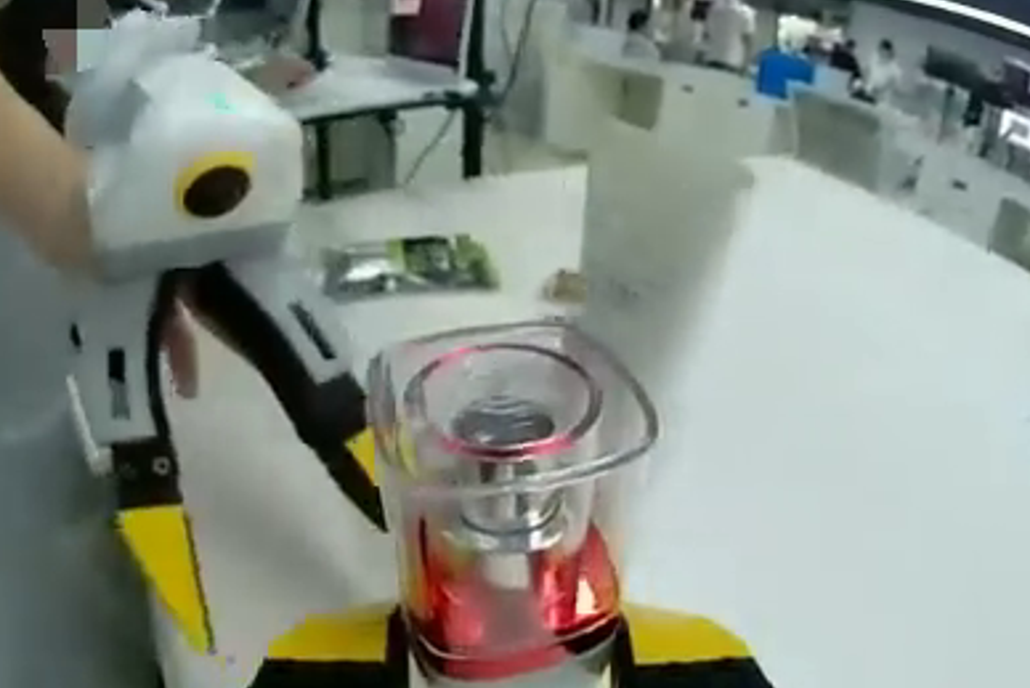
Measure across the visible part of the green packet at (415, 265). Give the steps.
Physical span ≈ 15.5 cm
Endpoints: (326, 272), (493, 259)
Span in the image = √((493 - 326)² + (272 - 259)²) = 168 px
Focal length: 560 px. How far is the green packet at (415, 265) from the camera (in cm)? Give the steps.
Depth = focal length · physical span / span in the image = 560 · 15.5 / 168 = 51.7 cm
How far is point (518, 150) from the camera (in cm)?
366.8
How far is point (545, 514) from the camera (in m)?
0.080
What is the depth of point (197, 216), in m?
0.153
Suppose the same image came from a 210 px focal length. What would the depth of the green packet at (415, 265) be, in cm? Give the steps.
Depth = focal length · physical span / span in the image = 210 · 15.5 / 168 = 19.4 cm
